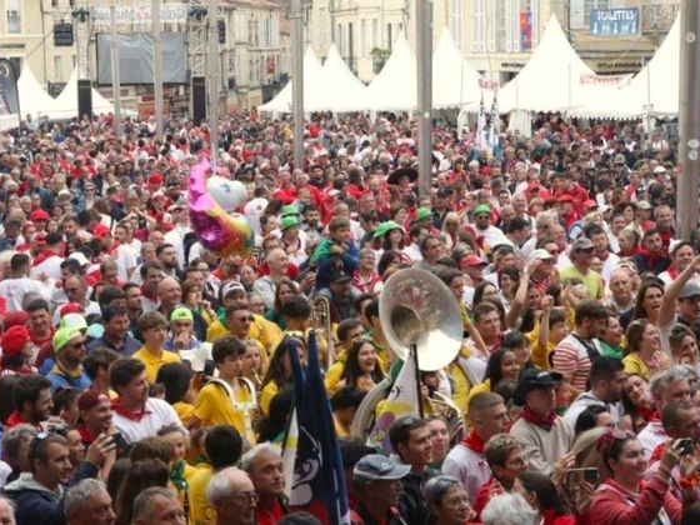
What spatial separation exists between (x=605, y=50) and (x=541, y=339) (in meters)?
45.4

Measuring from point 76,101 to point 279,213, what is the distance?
133ft

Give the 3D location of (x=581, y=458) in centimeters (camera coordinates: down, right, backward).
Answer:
(78, 93, -815)

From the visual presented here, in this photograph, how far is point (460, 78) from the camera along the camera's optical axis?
42.1 m

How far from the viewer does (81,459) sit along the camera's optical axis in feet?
27.6

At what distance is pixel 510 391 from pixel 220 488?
99.0 inches

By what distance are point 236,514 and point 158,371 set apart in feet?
9.86

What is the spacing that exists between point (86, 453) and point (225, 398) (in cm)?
152

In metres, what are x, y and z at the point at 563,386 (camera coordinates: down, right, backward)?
(0.63, 1.08, -10.33)

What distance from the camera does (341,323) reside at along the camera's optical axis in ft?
37.8

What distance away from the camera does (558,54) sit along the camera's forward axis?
38053mm

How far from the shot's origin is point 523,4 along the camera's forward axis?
5822 cm

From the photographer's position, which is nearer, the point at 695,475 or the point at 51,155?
the point at 695,475

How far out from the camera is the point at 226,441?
820cm

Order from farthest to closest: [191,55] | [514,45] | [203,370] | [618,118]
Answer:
1. [191,55]
2. [514,45]
3. [618,118]
4. [203,370]

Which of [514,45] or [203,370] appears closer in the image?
[203,370]

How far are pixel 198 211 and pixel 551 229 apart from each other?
307 cm

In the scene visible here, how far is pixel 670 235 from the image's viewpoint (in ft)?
55.1

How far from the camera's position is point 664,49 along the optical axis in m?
33.2

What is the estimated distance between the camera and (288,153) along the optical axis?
38119mm

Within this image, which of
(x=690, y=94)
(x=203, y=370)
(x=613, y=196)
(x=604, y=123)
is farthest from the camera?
(x=604, y=123)

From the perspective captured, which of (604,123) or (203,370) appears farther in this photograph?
(604,123)

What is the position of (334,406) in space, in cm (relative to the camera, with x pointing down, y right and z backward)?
(69, -7, -968)
